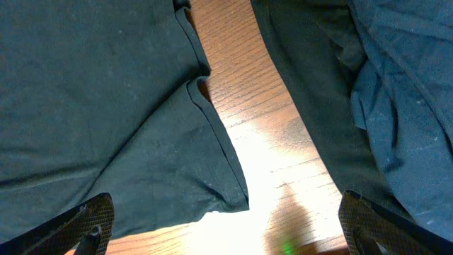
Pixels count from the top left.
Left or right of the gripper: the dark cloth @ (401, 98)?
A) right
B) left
A

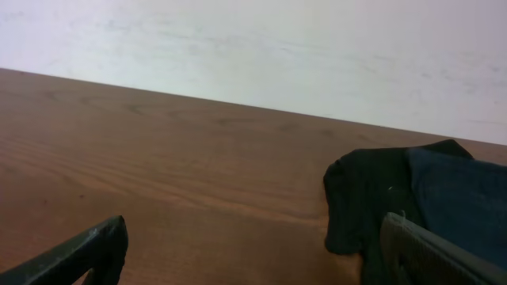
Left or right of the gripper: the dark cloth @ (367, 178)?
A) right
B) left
A

